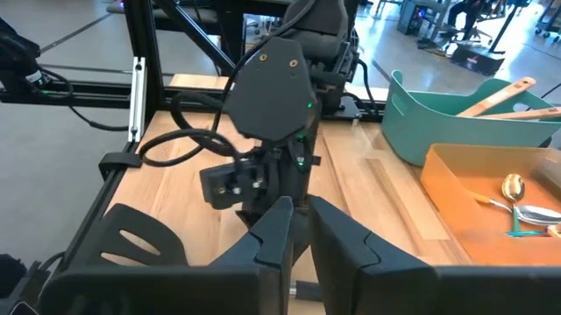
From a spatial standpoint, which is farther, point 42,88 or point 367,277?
point 42,88

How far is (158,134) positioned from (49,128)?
179.3cm

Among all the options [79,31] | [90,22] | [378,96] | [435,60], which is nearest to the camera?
[378,96]

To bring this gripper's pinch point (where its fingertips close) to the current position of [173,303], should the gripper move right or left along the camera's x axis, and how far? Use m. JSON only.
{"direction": "left", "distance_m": 0.024}

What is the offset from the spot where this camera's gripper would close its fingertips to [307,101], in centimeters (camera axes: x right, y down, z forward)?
(1.1, -6.2, 10.7)

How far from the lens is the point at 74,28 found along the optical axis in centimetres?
330.1

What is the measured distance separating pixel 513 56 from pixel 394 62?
6.369ft

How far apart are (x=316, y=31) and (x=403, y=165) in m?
0.334

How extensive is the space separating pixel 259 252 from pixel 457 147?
1.656ft

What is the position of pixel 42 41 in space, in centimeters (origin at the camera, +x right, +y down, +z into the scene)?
(-243.5, -121.3, 290.3)

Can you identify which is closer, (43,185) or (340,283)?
(340,283)

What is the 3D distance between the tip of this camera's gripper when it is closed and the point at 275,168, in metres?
0.177

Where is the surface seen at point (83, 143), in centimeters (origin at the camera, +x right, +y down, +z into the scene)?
(-118.3, -9.0, 171.2)

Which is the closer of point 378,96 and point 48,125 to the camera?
point 378,96

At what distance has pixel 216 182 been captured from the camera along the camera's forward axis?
25.8cm

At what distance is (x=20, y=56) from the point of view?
50.1 cm

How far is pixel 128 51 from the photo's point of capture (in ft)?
9.791

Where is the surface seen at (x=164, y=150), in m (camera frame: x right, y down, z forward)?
(-0.193, -0.015, 0.480)

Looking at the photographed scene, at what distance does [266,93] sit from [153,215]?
251mm

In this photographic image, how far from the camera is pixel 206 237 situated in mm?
356

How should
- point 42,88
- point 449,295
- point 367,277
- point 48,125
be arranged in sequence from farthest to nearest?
point 48,125, point 42,88, point 367,277, point 449,295

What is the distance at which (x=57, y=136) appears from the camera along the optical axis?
1743 millimetres

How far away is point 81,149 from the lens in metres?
1.675

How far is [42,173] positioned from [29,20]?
305.0 cm

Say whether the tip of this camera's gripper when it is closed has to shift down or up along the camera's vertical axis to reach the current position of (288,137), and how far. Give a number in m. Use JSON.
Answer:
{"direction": "up", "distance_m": 0.034}

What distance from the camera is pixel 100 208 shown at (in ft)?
1.227

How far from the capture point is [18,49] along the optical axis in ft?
1.623
